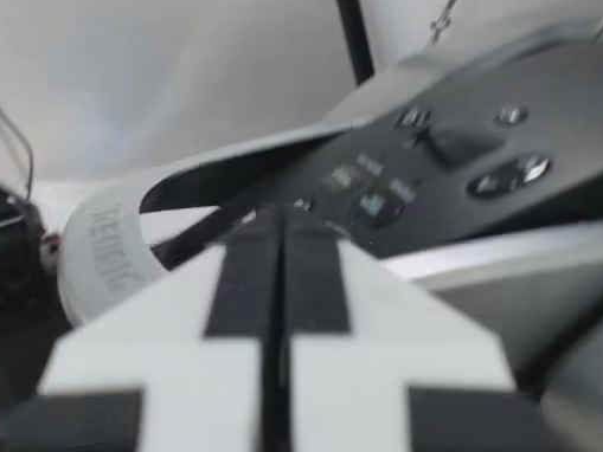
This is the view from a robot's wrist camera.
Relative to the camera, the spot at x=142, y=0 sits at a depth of 83.0 cm.
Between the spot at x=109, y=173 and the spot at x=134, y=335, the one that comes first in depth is the spot at x=134, y=335.
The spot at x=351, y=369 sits 6.8 cm from the camera.
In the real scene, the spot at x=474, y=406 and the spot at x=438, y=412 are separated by 0.3 cm, point to point.
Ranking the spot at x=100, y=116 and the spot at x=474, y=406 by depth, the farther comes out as the spot at x=100, y=116.
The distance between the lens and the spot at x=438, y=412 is 6.3 cm.
